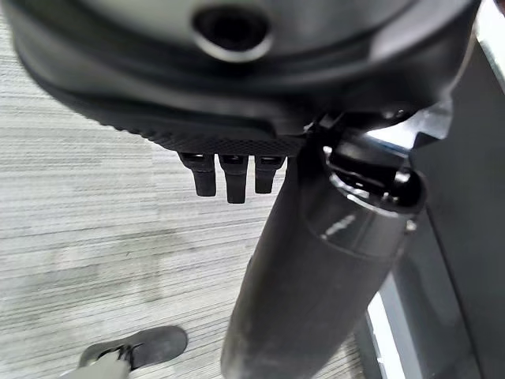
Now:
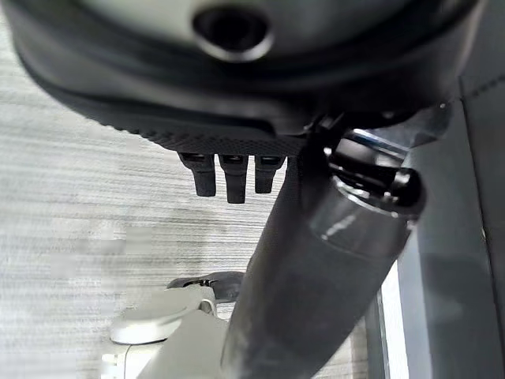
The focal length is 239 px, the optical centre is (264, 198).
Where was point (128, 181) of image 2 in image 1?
[88, 203]
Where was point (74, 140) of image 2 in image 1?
[18, 170]
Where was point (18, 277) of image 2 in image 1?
out of view
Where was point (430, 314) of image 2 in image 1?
[392, 269]
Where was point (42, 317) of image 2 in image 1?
[19, 366]
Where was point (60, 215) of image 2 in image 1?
[17, 252]
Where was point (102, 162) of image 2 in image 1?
[54, 188]
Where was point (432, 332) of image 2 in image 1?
[397, 284]
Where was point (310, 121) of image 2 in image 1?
on the gripper
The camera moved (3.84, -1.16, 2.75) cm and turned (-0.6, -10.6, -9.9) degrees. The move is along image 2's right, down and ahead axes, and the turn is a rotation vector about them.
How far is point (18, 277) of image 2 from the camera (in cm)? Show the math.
In image 1: out of view, so can't triangulate
Depth ≈ 46.8 cm
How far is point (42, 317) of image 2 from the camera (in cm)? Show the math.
In image 1: (19, 366)
Lens distortion: too large to triangulate
Depth ≈ 46.9 cm
